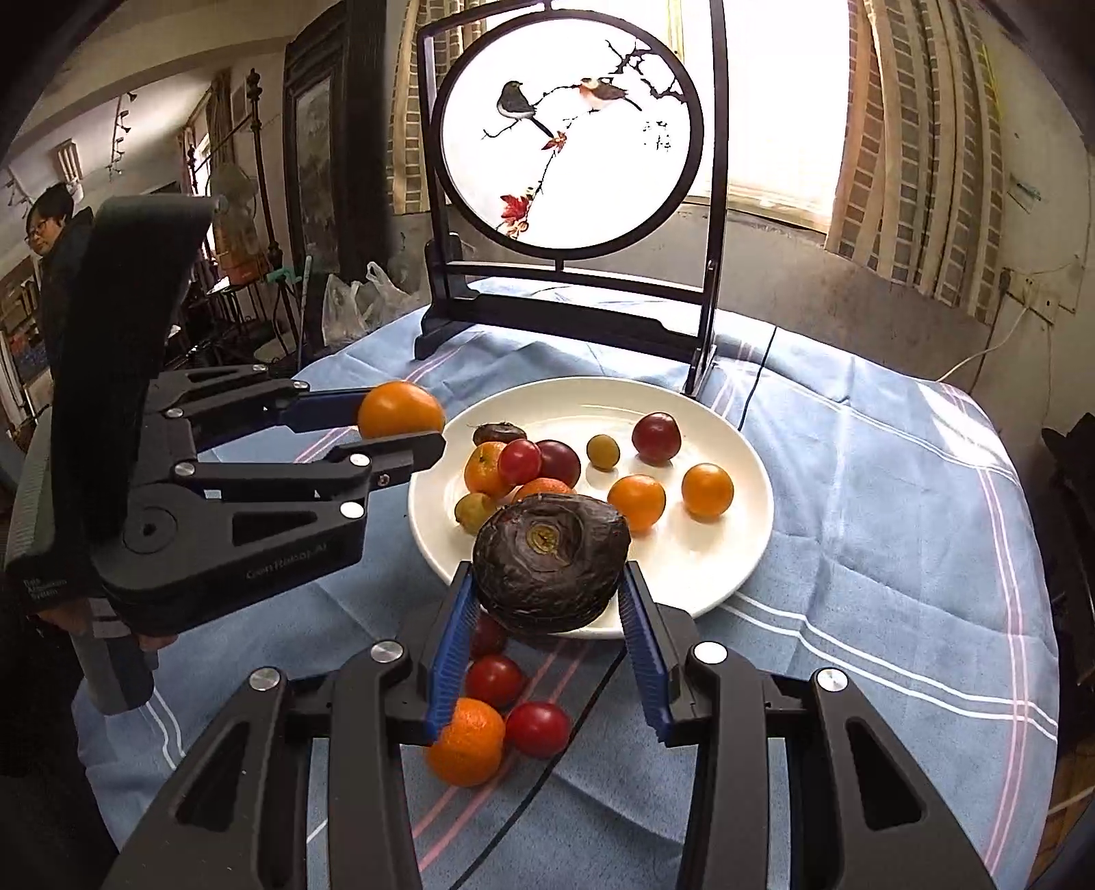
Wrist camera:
Prompt: If y increases upward from the bottom of the image, is the y of the smooth yellow-orange round fruit at pixel 393,409 minus the y of the wrinkled dark brown fruit at pixel 549,557 positive or negative?
Options: positive | negative
Response: positive

Prompt: If a gradient fades the image to black at its bottom edge, which of the smooth yellow-orange round fruit at pixel 393,409 or the wrinkled dark brown fruit at pixel 549,557 would be dimmed more?
Options: the wrinkled dark brown fruit | the smooth yellow-orange round fruit
Response: the wrinkled dark brown fruit

Prompt: To get the wrinkled dark brown fruit at pixel 549,557 sharp after focusing on the smooth yellow-orange round fruit at pixel 393,409, would the focus have to move farther out?
Options: yes | no
Response: no

